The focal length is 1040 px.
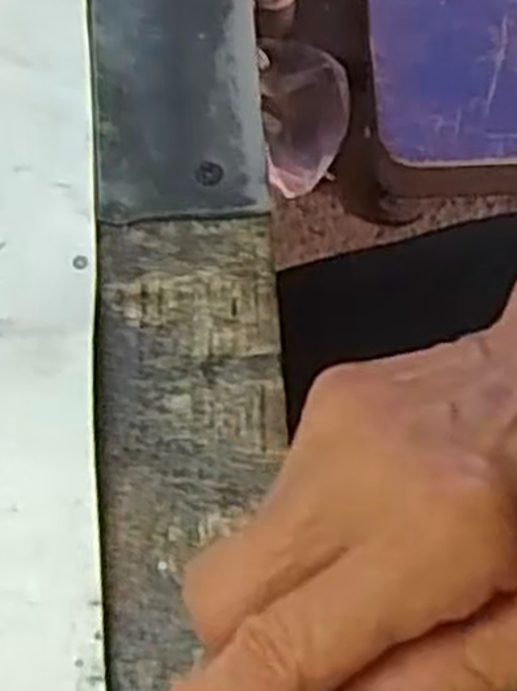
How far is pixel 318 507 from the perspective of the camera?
0.630 feet

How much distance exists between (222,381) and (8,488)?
65 mm

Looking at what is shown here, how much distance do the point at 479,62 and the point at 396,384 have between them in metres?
0.857

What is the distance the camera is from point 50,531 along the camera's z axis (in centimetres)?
26.3

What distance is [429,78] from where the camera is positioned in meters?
1.031

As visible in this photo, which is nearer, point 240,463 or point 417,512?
point 417,512

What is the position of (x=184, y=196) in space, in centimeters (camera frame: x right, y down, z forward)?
(-2.2, -4.4, 30.9)

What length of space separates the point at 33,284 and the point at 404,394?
137mm

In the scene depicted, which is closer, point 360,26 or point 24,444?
point 24,444

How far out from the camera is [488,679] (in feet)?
0.621

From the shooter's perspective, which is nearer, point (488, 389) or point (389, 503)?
point (389, 503)

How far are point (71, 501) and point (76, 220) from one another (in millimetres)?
88

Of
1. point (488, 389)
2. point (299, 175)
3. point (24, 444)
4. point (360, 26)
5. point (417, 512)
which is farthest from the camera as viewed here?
point (360, 26)

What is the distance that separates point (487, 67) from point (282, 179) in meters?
0.224

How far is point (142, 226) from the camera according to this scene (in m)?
0.307

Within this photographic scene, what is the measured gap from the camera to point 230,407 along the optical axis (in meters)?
0.285

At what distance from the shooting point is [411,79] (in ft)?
3.373

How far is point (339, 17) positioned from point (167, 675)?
1013mm

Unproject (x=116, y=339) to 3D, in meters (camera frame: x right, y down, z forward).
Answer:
(-0.040, -0.002, 0.294)

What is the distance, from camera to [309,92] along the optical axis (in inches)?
41.46

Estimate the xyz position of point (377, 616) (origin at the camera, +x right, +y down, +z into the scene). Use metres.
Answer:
(0.020, 0.046, 0.175)

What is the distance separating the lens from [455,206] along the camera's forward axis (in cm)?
106.4

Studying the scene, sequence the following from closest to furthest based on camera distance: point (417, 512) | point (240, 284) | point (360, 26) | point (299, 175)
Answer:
point (417, 512) → point (240, 284) → point (299, 175) → point (360, 26)
